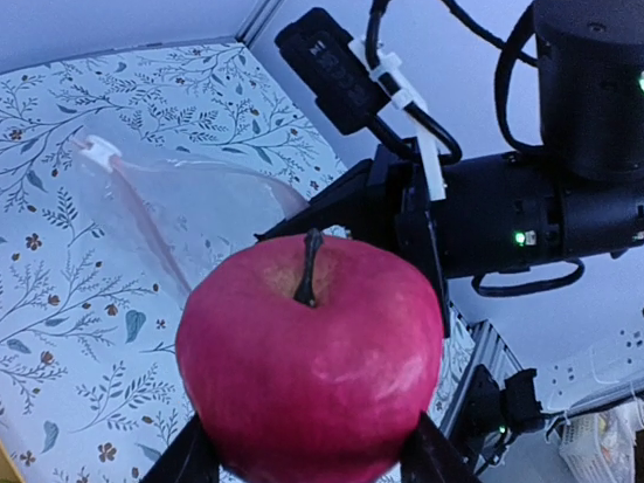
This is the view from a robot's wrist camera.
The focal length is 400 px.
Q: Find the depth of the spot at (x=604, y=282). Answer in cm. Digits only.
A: 58.4
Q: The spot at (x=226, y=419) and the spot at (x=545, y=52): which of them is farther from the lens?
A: spot at (x=545, y=52)
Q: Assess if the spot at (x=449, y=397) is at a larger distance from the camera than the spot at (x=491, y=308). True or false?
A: False.
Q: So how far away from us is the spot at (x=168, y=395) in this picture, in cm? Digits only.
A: 32.4
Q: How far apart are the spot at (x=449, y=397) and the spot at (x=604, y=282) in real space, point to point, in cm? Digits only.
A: 34.8
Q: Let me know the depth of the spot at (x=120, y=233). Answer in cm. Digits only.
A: 36.9
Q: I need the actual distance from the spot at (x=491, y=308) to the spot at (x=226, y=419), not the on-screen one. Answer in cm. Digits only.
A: 74.2
